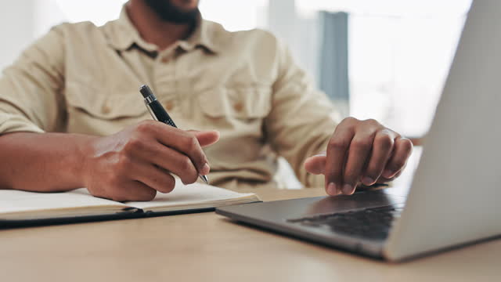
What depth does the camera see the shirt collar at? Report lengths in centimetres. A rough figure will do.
117 cm.
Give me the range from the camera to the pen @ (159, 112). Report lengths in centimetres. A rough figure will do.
72 cm.
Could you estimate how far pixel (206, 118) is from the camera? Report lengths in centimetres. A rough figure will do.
115 cm.
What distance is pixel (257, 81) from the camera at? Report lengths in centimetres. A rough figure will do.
121 cm.
